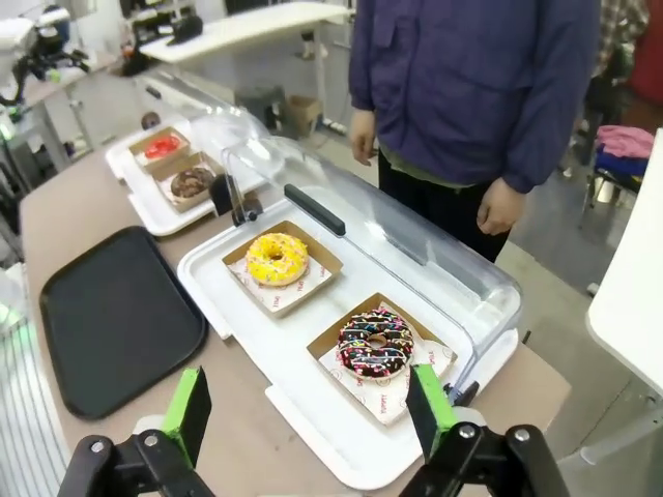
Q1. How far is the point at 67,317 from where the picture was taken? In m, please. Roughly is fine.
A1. 0.54

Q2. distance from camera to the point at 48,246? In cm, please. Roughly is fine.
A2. 67

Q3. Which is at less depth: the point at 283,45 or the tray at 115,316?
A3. tray at 115,316

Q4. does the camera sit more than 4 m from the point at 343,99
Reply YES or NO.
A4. NO.

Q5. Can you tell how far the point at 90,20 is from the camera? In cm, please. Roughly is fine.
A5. 243

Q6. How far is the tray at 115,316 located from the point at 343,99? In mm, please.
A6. 2323

